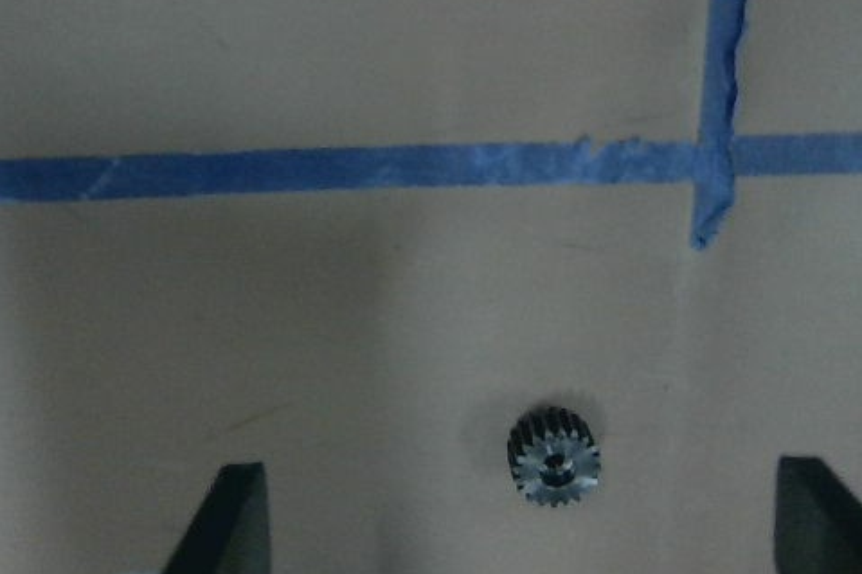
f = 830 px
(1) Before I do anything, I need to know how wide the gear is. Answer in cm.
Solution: roughly 2.2 centimetres
